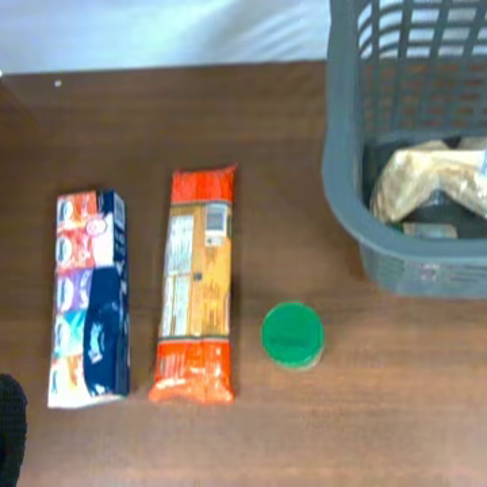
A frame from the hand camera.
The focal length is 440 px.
Not the length, the width: how wide is the ribbed green plastic lid @ 292,332, in centimetres? Return JSON.
Answer:
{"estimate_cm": 6.4}
